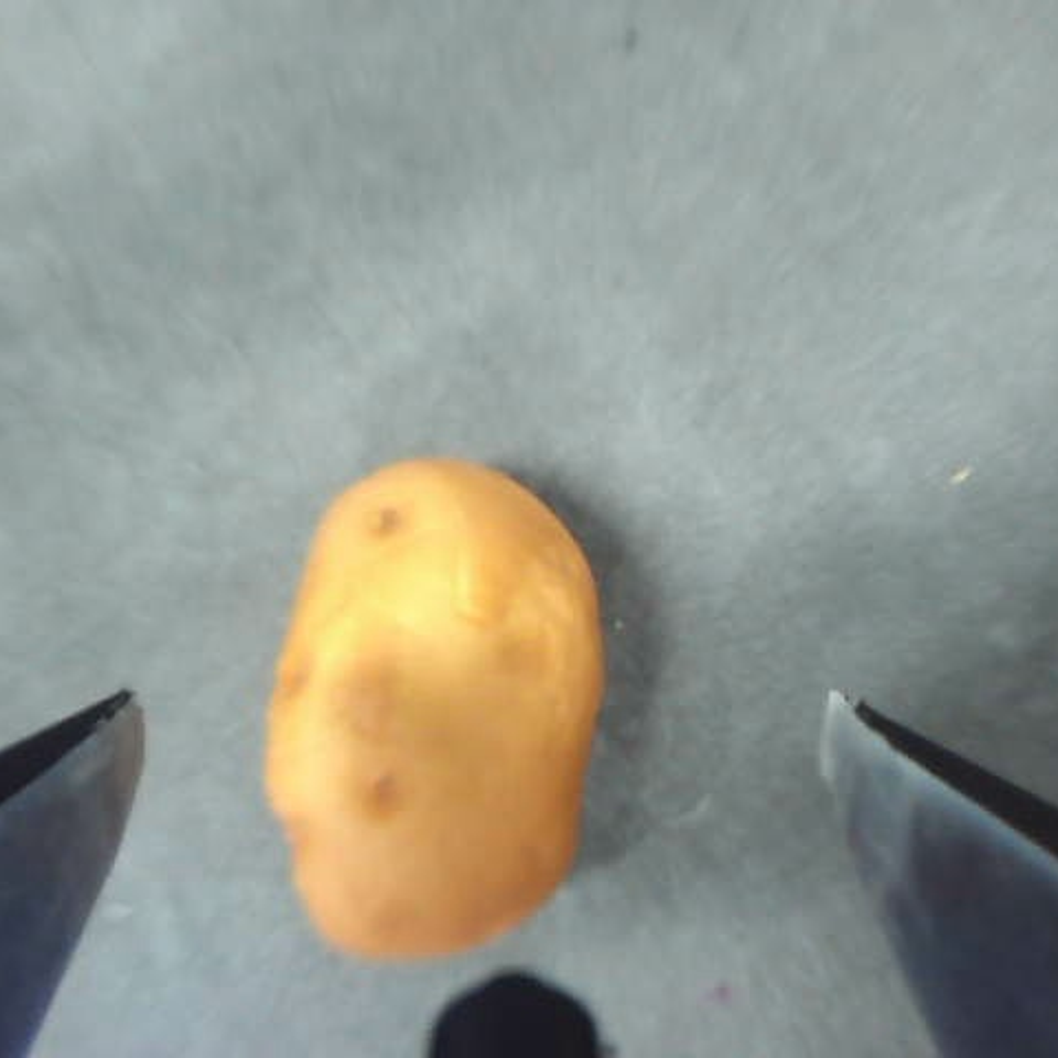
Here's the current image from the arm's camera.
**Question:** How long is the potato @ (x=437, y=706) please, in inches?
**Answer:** 3.7

